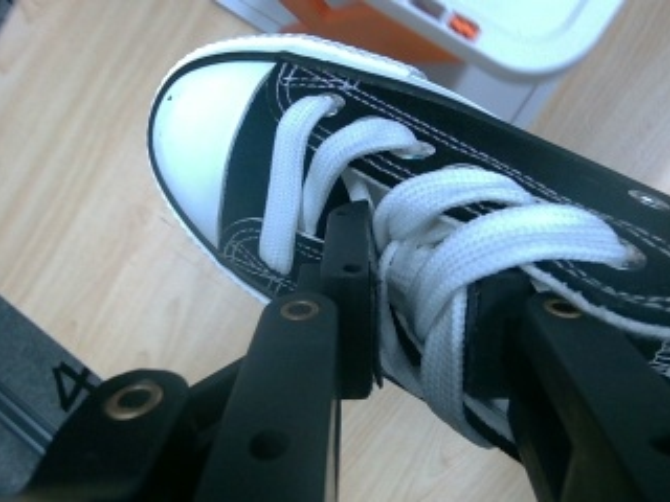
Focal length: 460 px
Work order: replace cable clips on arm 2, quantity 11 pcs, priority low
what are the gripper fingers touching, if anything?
The fingers are at the white laces of a black shoe.
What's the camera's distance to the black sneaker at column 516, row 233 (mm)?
86
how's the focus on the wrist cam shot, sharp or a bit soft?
A bit soft
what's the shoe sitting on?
The shoe is on a light wood-grain surface.
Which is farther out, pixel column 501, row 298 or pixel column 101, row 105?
pixel column 101, row 105
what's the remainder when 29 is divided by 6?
The remainder is 5.
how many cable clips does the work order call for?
11 pcs
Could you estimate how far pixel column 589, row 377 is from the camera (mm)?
60
